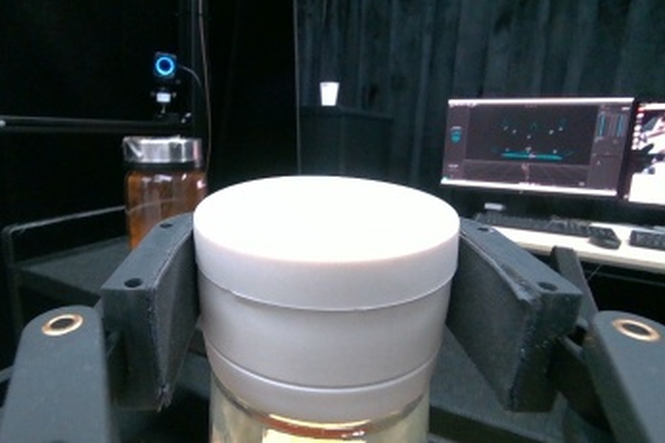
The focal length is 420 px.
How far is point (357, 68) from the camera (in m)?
1.967
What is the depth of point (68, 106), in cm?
113.1
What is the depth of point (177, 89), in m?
1.381
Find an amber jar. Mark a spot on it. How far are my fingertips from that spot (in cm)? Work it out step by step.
Where the fingertips would meet: at (315, 237), depth ≈ 11.2 cm
Amber jar: at (165, 181), depth ≈ 25.0 cm
Forward = object depth - fingertip depth = 25.0 - 11.2 = 13.8 cm
Right of the fingertips ≈ -7.9 cm
Down from the fingertips ≈ -2.5 cm
Distance = √(forward² + right² + down²) = √(13.8² + (-7.9)² + (-2.5)²) = 16.1 cm
